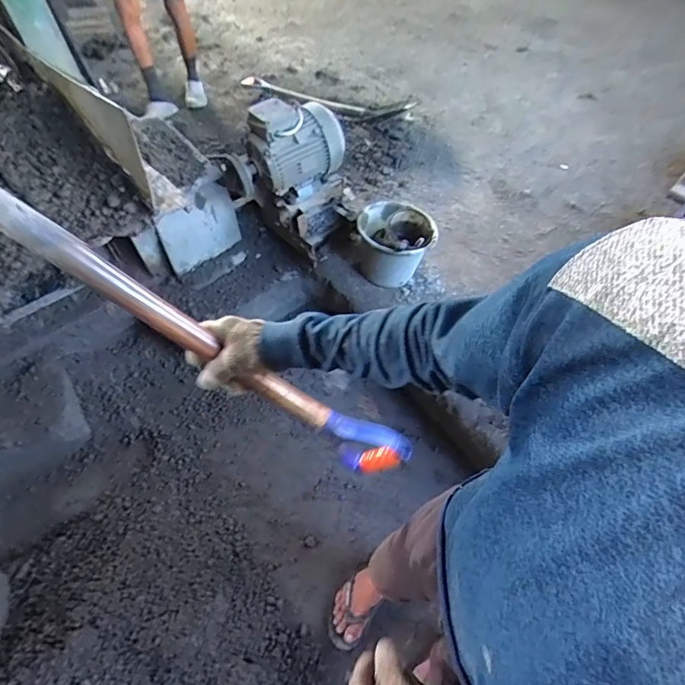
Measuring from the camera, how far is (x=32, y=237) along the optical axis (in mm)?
458

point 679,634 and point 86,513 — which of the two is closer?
point 679,634

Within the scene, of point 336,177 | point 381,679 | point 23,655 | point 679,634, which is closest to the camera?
point 679,634

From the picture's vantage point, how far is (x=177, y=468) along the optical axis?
133.4 cm

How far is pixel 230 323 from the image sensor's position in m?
0.579

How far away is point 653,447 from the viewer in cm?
18.7

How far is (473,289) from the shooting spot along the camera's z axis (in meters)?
1.508

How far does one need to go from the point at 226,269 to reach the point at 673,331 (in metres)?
1.527

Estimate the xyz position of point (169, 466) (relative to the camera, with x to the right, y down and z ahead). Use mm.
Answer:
(-529, 380, 1333)

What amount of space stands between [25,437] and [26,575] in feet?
1.201

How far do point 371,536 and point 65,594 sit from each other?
0.765 meters

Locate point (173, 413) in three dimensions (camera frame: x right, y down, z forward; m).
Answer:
(-0.551, 0.232, 1.426)

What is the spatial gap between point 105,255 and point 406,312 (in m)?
1.220

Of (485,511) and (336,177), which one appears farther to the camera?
(336,177)

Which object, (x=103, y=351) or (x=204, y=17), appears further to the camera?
(x=204, y=17)

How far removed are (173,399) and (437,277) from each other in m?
0.985

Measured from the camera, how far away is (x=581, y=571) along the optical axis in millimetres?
215

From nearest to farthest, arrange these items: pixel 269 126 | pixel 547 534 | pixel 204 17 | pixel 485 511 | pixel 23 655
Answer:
pixel 547 534
pixel 485 511
pixel 23 655
pixel 269 126
pixel 204 17

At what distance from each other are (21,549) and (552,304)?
1521mm

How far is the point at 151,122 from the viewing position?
1.450 m

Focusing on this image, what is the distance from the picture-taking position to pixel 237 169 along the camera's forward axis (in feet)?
4.406

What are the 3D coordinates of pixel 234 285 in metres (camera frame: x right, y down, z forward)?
(-0.387, -0.205, 1.560)

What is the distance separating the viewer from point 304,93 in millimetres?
2128
